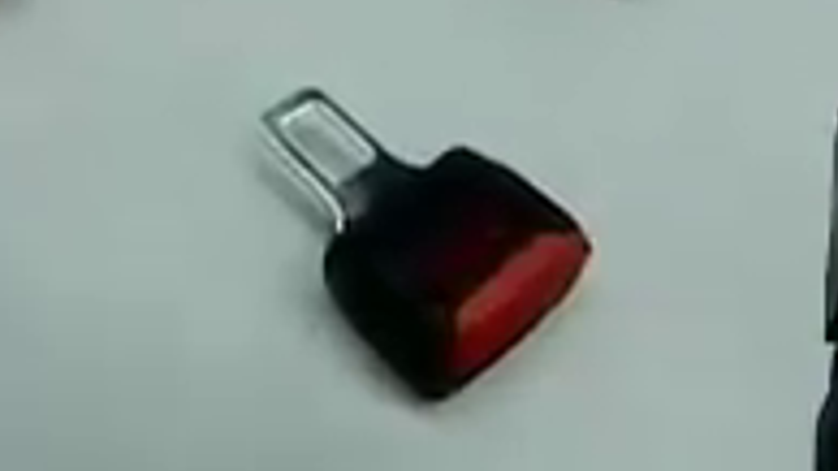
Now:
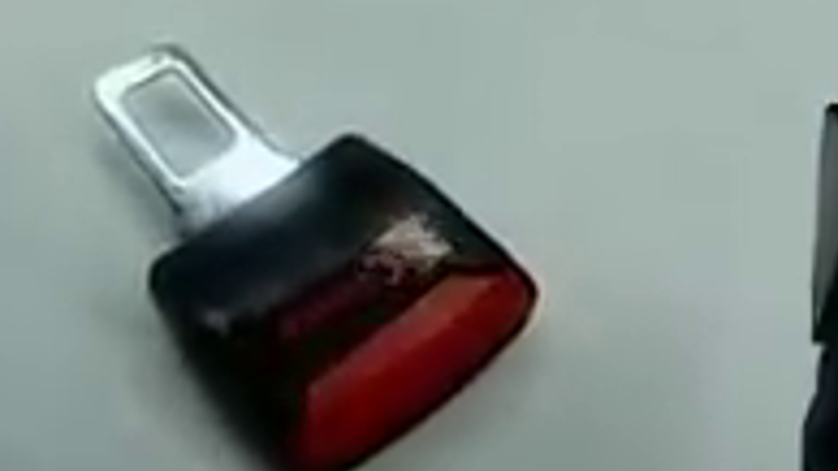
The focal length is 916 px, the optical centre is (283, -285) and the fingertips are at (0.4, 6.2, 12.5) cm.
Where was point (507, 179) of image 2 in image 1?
[567, 180]
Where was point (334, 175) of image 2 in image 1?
[447, 177]
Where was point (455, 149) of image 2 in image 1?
[529, 158]
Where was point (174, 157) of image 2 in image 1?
[325, 172]
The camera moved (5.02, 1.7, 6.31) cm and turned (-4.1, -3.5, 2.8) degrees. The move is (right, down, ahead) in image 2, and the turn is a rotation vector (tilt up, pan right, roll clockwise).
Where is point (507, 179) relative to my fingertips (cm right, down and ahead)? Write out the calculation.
In image 1: (567, 180)
Lens distortion: too large to triangulate
Estimated depth ~ 15.8 cm
Right of the camera ~ 4.4 cm
Down from the camera ~ 9.1 cm
Offset = (right, down, depth) - fingertips = (4.4, 9.1, 15.8) - (0.4, 6.2, 12.5) = (4.0, 2.9, 3.3) cm
Between the fingers? no
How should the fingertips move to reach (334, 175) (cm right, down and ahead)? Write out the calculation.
In image 1: (447, 177)
Lens distortion: too large to triangulate
Estimated depth ~ 13.8 cm
Right of the camera ~ 0.8 cm
Down from the camera ~ 7.6 cm
Offset = (right, down, depth) - fingertips = (0.8, 7.6, 13.8) - (0.4, 6.2, 12.5) = (0.4, 1.4, 1.3) cm
Between the fingers? maybe
